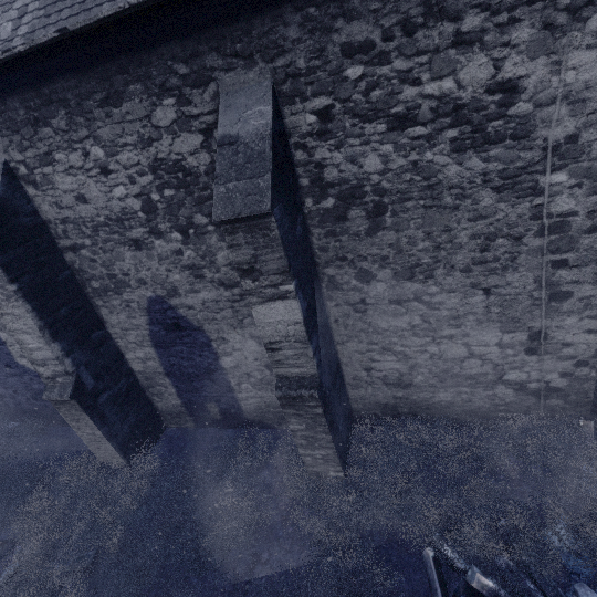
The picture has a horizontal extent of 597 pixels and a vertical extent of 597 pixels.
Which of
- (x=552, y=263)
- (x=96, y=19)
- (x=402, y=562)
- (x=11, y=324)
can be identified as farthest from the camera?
(x=11, y=324)

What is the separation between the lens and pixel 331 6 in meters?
3.45

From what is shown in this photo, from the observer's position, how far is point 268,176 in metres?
3.65

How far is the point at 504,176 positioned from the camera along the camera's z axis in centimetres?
391

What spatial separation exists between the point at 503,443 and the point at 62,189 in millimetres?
7916

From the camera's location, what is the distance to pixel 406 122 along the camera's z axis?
385 cm

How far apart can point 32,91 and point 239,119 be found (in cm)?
300

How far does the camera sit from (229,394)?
7.13 meters

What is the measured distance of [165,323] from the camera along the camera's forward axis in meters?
6.47

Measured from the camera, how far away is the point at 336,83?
12.5 feet

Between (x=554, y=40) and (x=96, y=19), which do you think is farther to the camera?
(x=96, y=19)

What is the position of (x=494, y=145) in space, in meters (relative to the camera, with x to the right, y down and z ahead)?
(2.20, -1.72, 3.77)

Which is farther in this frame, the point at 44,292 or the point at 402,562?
the point at 44,292

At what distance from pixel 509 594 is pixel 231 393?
5.00 metres

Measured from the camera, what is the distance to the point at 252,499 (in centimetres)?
606

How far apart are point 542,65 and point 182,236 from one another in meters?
4.85

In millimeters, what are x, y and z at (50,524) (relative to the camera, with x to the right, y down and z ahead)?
(-4268, 3884, 6546)

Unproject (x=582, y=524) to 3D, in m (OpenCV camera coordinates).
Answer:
(3.64, 2.88, 4.51)

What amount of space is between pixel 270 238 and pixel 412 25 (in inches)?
102

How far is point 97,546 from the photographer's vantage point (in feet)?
19.4

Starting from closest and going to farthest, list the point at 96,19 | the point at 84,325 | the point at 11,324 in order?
the point at 96,19 → the point at 11,324 → the point at 84,325

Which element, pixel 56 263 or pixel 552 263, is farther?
pixel 56 263

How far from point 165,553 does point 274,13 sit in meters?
7.15
